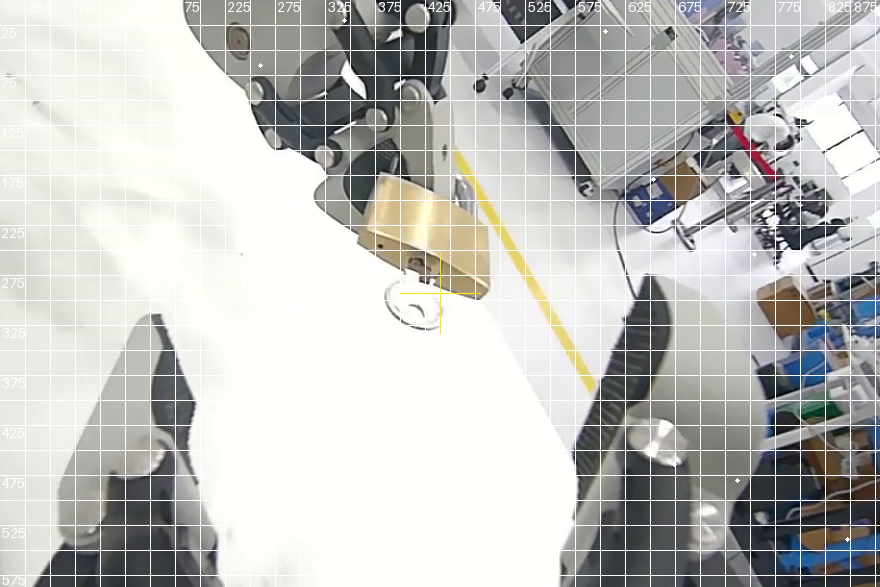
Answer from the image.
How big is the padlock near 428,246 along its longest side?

5 centimetres

